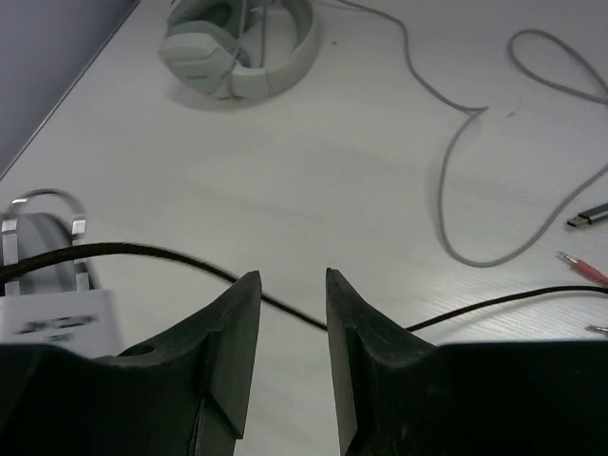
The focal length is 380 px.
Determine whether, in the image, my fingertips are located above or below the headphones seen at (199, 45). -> below
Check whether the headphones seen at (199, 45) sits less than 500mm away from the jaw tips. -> yep
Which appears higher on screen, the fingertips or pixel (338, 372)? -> the fingertips
